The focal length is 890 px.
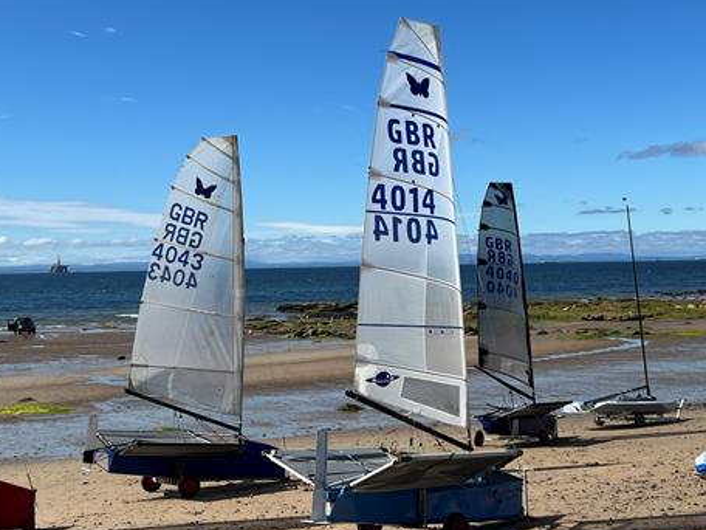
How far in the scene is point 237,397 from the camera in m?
17.3

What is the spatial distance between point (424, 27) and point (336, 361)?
102 ft

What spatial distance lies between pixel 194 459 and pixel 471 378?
20640 mm

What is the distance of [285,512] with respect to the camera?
14.5 metres

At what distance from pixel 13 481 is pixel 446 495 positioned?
33.8ft

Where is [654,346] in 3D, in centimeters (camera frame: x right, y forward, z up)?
(1557, 4600, -420)

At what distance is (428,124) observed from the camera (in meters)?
12.0

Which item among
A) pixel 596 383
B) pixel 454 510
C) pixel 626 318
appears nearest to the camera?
pixel 454 510

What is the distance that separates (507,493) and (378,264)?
363 centimetres

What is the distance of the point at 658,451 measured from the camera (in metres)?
18.4

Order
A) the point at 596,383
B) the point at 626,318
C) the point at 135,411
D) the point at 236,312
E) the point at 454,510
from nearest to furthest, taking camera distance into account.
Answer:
the point at 454,510, the point at 236,312, the point at 135,411, the point at 596,383, the point at 626,318

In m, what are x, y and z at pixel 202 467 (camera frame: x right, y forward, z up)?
(-2.74, 16.26, -3.66)

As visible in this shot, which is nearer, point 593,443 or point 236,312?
point 236,312

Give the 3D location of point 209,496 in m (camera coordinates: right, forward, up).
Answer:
(-2.58, 16.17, -4.17)

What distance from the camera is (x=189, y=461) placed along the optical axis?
16.2m

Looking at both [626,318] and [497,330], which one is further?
[626,318]

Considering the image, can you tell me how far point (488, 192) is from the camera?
23.3 m

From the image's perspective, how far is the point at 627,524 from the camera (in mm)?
12372

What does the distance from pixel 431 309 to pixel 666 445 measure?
32.6 ft

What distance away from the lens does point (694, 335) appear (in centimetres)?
5103

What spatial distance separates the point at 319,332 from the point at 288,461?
46.2 metres

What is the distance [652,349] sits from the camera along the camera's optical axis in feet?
146

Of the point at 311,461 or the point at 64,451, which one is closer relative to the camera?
the point at 311,461
